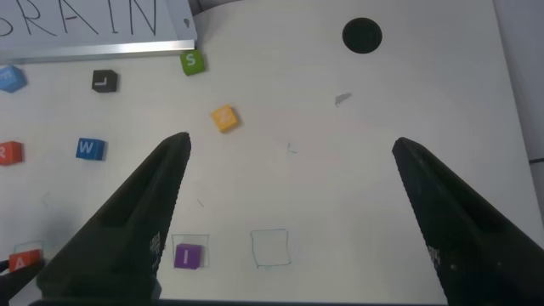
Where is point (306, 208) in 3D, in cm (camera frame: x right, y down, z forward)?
(5.0, 7.2, 37.9)

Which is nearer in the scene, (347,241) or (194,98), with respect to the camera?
(347,241)

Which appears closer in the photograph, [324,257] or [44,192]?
[324,257]

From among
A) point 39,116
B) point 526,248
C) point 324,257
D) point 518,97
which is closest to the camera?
point 526,248

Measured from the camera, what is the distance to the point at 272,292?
1.197ft

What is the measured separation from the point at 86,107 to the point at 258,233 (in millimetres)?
322

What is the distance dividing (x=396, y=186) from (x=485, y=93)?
187mm

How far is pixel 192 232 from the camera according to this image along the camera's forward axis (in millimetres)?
381

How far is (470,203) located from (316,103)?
0.33 metres

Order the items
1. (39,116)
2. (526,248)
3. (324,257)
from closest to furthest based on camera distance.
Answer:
(526,248), (324,257), (39,116)

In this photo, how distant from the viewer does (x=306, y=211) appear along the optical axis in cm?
37.8

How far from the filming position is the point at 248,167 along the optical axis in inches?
15.40

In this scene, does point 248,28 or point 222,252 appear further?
point 248,28

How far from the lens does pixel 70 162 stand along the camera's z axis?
40.6cm

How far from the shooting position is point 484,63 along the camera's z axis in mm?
396

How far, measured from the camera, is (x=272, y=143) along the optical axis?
1.295ft

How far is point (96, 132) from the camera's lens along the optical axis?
41.1 centimetres

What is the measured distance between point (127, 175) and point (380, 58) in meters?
0.41

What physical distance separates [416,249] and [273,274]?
7.63 inches

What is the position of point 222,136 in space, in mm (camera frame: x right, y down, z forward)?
(-69, -29, 399)

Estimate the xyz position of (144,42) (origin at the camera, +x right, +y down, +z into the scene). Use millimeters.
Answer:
(-188, -170, 409)

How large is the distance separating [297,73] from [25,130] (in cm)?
42.4

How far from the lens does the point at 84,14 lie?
14.89 inches
